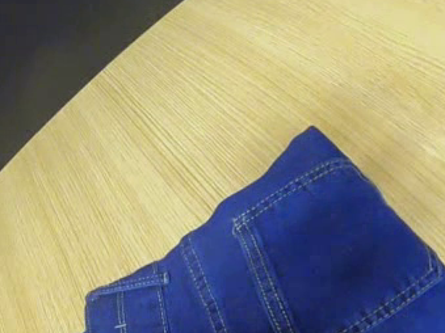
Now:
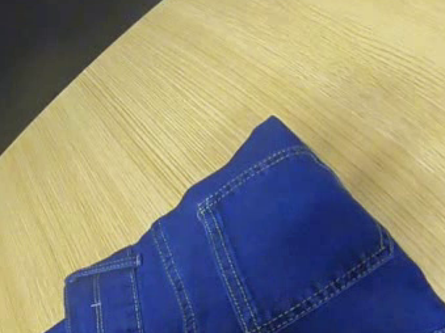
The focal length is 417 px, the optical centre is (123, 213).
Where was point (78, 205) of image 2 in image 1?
[96, 214]
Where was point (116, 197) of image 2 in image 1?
[137, 207]
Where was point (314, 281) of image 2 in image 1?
[361, 305]
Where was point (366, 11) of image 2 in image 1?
[401, 17]
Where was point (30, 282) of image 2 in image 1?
[43, 294]
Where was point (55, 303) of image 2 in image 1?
[71, 318]
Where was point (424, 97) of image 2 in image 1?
out of view
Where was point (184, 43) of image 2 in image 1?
[209, 46]
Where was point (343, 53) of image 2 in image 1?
[379, 60]
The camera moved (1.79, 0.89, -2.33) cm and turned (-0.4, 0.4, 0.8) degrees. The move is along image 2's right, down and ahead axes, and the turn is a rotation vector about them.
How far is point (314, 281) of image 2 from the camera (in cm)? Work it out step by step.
Match in image 1: (361, 305)
Lens distortion: too large to triangulate
Estimated depth ≈ 21.6 cm
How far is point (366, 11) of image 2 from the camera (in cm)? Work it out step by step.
Match in image 1: (401, 17)
Lens distortion: too large to triangulate
Estimated depth ≈ 29.4 cm
